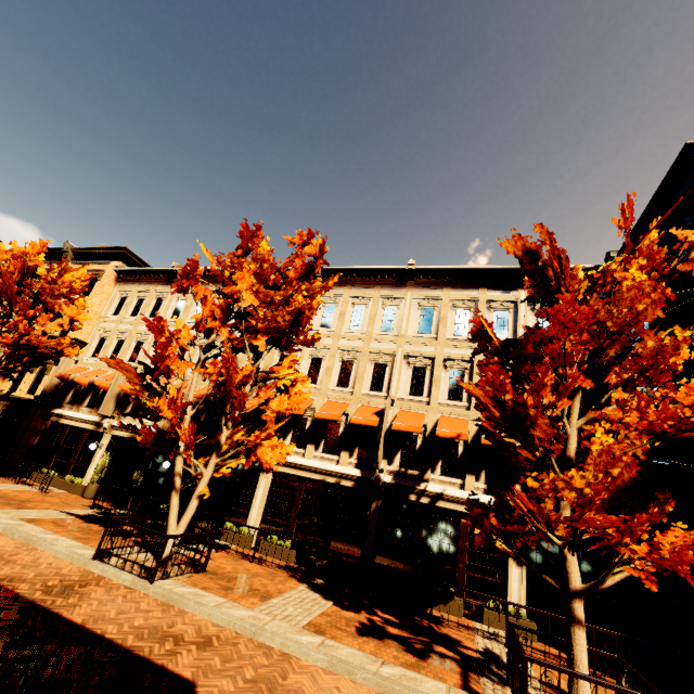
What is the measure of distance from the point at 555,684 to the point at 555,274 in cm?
919

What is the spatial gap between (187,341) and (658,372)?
509 inches

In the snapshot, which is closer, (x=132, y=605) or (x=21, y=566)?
(x=132, y=605)

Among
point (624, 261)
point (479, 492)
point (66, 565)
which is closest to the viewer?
point (624, 261)

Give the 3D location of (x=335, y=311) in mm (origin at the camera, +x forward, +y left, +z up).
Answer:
(17938, 589, 1822)

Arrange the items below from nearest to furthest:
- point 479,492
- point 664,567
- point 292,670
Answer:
point 664,567, point 292,670, point 479,492

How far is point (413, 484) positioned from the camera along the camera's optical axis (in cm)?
1321

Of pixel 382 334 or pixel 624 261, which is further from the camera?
pixel 382 334

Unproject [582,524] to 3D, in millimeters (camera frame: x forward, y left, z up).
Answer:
(5832, -3964, -2980)

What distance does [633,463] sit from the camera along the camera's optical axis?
20.7 ft

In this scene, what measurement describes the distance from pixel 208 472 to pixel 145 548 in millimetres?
3013

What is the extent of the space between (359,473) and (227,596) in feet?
21.4

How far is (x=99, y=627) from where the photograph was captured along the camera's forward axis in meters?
6.16

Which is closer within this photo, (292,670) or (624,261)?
(292,670)

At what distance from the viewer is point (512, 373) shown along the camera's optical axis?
8.12 m

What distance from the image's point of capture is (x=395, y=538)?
510 inches

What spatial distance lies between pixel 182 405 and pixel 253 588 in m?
5.37

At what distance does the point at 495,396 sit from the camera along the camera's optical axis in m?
7.12

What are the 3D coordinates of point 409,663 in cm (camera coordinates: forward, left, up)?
(714, -128, -651)

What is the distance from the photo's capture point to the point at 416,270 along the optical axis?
1680 cm

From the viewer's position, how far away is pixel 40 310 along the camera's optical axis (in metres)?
16.2

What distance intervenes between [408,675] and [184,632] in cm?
433

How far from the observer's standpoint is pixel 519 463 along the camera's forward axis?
807 centimetres
